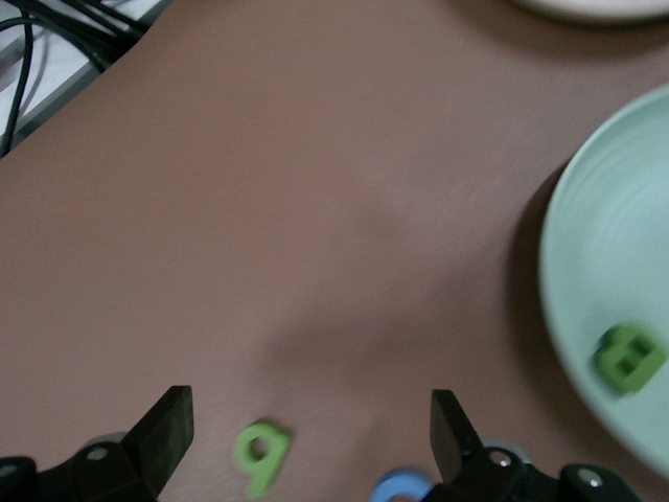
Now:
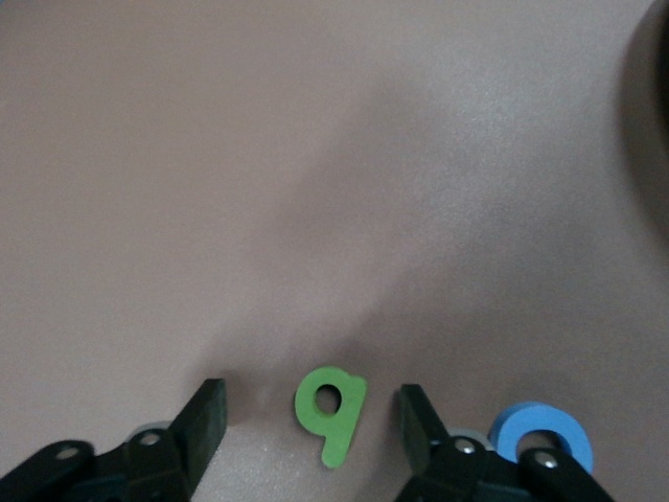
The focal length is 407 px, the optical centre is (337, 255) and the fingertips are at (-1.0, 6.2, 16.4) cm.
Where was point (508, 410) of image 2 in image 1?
[385, 476]
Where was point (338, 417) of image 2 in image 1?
[262, 464]
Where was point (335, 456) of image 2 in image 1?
[257, 492]
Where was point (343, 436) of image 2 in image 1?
[264, 479]
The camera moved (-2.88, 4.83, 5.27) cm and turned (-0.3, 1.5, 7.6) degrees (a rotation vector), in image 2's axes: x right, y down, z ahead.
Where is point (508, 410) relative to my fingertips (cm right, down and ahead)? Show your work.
Match in image 1: (385, 476)
Lens distortion: small
Corrected for the turn = (385, 476) rotated by (0.3, -1.5, -7.6) degrees = (403, 465)
Shift in x = 403 - 508 = -105 px
Pixels from centre = 403 - 337 = 66 px
Depth = (focal length × move right - pixels from centre × move ahead) / shift = (407 × (-2.88) - 66 × 5.27) / (-105) = (-1172.16 - 347.82) / (-105) = -1519.98 / (-105) = 14.5 cm
Right of the camera = (x - centre x) × depth / focal length = (508 - 337) × 14.5 / 407 = 6.1 cm
Down from the camera = (y - centre y) × depth / focal length = (410 - 255) × 14.5 / 407 = 5.5 cm
From the fingertips = (right, down, depth) - fingertips = (6.1, 5.5, 14.5) - (-1.0, 6.2, 16.4) = (7.1, -0.7, -1.9) cm
Is that point where the fingertips would close? no
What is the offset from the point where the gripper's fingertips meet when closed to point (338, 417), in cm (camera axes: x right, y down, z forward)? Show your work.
Match in image 1: (262, 464)
Lens distortion: small
Corrected for the turn = (262, 464) rotated by (0.3, -1.5, -7.6) degrees = (279, 471)
Shift in x = 279 - 338 = -59 px
Pixels from centre = 279 - 337 = -58 px
Depth = (focal length × move right - pixels from centre × move ahead) / shift = (407 × (-2.88) - (-58) × 5.27) / (-59) = (-1172.16 - (-305.66)) / (-59) = -866.5 / (-59) = 14.7 cm
Right of the camera = (x - centre x) × depth / focal length = (338 - 337) × 14.7 / 407 = 0.0 cm
Down from the camera = (y - centre y) × depth / focal length = (417 - 255) × 14.7 / 407 = 5.9 cm
From the fingertips = (right, down, depth) - fingertips = (0.0, 5.9, 14.7) - (-1.0, 6.2, 16.4) = (1.0, -0.3, -1.7) cm
Is that point where the fingertips would close? yes
